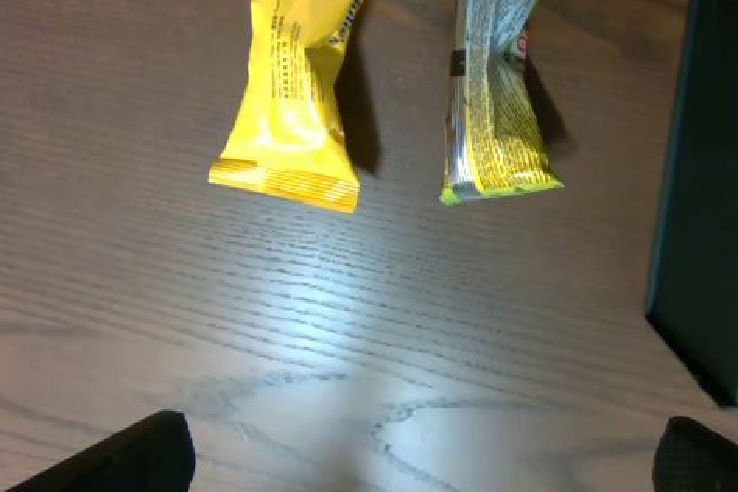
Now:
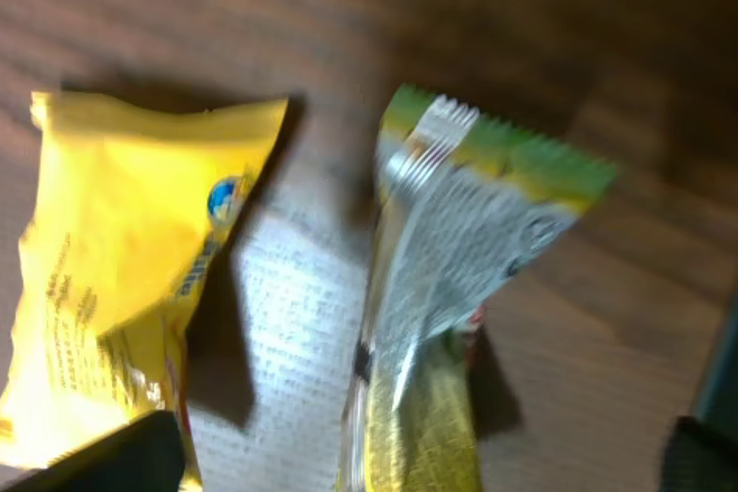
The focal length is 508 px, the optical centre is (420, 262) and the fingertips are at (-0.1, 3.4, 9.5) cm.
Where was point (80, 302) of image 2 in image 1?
[291, 30]
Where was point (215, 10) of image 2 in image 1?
out of view
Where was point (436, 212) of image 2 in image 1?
out of view
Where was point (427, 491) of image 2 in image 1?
[510, 135]
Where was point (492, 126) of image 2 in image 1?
out of view
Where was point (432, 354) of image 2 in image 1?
[499, 59]
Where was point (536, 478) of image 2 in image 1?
[580, 175]
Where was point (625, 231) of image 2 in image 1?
out of view
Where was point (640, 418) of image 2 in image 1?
[646, 113]
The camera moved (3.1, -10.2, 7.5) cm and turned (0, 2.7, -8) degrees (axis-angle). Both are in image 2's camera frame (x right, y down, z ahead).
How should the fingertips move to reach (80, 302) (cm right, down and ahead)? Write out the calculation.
Same point in image 1: (291, 30)
Lens distortion: small
With the camera's turn undone = (291, 30) rotated by (0, -2.7, 8) degrees = (299, 10)
Parallax in y = 10 - 302 = -292 px
Pixels from centre = 10 - 262 = -252 px
Depth = (focal length · move down - pixels from centre · move ahead) / parallax = (508 · (-10.2) - (-252) · 7.5) / (-292) = (-5181.6 - (-1890)) / (-292) = -3291.6 / (-292) = 11.3 cm
Right of the camera = (x - centre x) · depth / focal length = (80 - 420) · 11.3 / 508 = -7.6 cm
Down from the camera = (y - centre y) · depth / focal length = (302 - 262) · 11.3 / 508 = 0.9 cm
From the fingertips = (right, down, depth) - fingertips = (-7.6, 0.9, 11.3) - (-0.1, 3.4, 9.5) = (-7.5, -2.5, 1.8) cm
Is that point where the fingertips would close? no
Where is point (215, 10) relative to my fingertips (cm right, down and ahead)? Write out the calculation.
Same point in image 1: out of view, so can't triangulate
Estimated depth ≈ 12.7 cm
Right of the camera = (x - centre x) · depth / focal length = (215 - 420) · 12.7 / 508 = -5.1 cm
Down from the camera = (y - centre y) · depth / focal length = (10 - 262) · 12.7 / 508 = -6.3 cm
From the fingertips = (right, down, depth) - fingertips = (-5.1, -6.3, 12.7) - (-0.1, 3.4, 9.5) = (-5.0, -9.7, 3.2) cm
Is that point where the fingertips would close? no
